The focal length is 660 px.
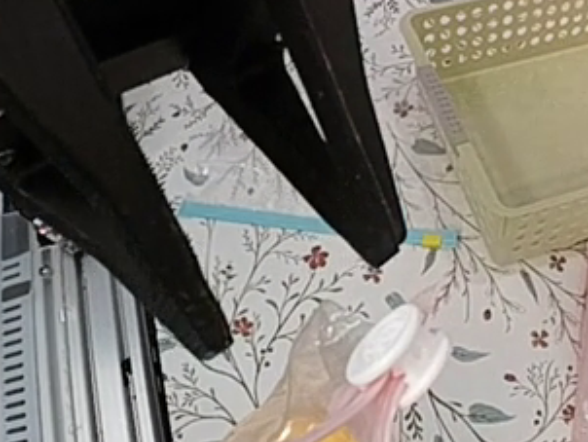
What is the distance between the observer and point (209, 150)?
1.923 feet

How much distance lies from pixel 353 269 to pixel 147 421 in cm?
18.8

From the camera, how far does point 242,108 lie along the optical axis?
0.535 feet

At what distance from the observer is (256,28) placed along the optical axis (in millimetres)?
151

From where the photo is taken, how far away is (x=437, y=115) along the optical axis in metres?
0.477

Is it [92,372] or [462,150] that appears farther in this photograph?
[92,372]

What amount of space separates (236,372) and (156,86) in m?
0.317

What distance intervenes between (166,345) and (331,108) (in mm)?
388

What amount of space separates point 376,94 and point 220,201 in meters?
0.172

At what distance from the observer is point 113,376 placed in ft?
1.561

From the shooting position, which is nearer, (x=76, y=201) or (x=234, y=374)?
(x=76, y=201)

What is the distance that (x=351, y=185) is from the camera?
137mm

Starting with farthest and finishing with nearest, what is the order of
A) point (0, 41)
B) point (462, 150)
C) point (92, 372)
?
point (92, 372)
point (462, 150)
point (0, 41)

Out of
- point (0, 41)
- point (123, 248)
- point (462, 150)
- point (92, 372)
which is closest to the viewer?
point (0, 41)

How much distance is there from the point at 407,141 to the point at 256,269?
0.169m

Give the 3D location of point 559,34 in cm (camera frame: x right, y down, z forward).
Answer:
(24.8, -16.6, 56.3)

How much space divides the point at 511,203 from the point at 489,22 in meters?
0.160

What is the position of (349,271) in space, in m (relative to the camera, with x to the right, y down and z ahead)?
(0.042, 0.038, 0.497)

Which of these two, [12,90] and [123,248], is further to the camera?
[123,248]

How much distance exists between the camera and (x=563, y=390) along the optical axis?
0.420m

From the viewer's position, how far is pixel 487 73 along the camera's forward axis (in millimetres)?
578

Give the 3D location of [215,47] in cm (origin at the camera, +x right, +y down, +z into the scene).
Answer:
(-1.9, -4.3, 16.2)

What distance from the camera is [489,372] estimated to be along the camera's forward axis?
0.437 meters
